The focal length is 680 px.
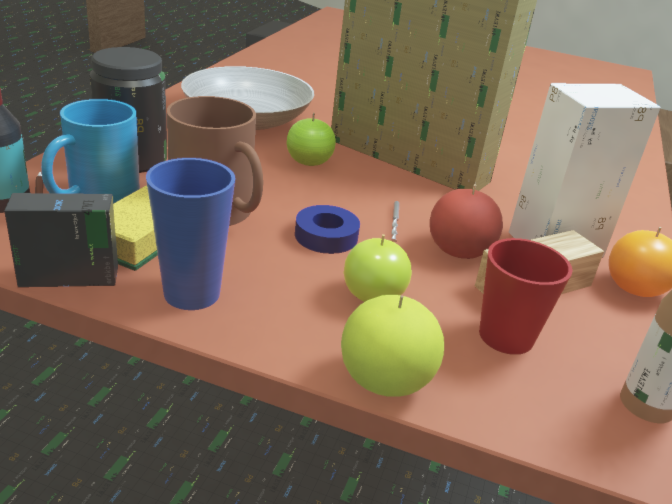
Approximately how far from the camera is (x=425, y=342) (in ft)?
1.585

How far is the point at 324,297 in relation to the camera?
2.022 feet

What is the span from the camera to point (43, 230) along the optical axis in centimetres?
55.6

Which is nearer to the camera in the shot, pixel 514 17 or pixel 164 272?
pixel 164 272

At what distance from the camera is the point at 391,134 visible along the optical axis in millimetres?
854

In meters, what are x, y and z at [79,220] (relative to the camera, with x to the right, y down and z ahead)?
(-0.209, -0.026, 0.557)

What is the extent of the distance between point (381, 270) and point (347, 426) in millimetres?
136

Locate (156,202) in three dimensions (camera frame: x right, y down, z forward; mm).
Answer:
(-138, -38, 523)

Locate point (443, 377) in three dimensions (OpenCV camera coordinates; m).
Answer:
(0.086, 0.100, 0.543)

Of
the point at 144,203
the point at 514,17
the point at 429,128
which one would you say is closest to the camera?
the point at 144,203

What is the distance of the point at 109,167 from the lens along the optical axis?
67.1 cm

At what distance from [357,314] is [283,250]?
0.630 feet

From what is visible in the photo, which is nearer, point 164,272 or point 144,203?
point 164,272

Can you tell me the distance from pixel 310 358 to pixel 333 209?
0.709 ft

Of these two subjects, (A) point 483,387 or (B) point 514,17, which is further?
(B) point 514,17

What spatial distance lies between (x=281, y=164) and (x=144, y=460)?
876mm

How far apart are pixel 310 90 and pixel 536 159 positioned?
37.3 cm

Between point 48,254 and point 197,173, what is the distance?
0.462 feet

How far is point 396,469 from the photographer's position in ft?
4.877

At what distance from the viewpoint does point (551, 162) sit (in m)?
0.670

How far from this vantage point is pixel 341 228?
68.5cm

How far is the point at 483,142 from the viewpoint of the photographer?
30.84 inches

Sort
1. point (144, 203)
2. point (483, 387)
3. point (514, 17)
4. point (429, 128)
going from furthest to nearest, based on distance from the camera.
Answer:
point (429, 128) > point (514, 17) > point (144, 203) > point (483, 387)
